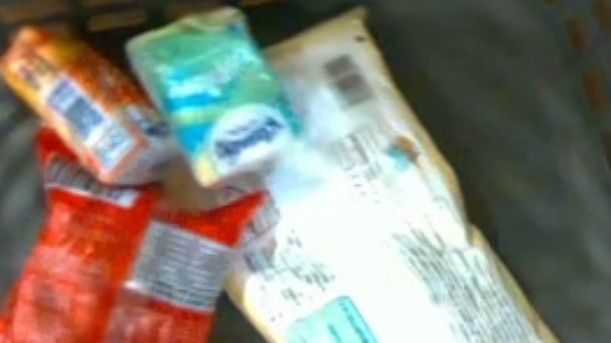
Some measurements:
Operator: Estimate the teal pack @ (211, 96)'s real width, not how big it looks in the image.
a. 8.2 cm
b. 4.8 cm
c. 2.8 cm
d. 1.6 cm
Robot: b
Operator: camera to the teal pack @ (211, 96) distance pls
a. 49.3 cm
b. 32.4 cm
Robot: b
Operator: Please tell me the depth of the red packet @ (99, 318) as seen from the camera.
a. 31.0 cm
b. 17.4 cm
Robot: a
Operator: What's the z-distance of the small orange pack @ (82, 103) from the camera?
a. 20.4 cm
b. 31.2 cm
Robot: b
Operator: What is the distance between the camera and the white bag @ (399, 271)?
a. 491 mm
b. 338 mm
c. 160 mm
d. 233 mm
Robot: b
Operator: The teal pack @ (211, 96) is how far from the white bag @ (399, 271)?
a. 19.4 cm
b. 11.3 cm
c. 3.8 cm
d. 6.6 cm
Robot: b
